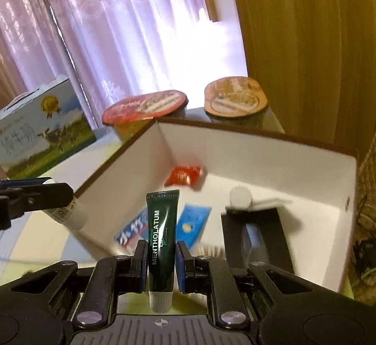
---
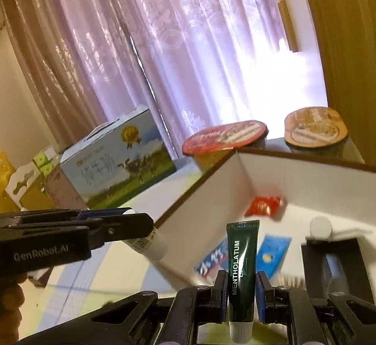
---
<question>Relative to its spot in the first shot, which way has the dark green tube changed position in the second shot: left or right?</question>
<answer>right</answer>
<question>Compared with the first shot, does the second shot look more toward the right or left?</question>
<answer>left</answer>
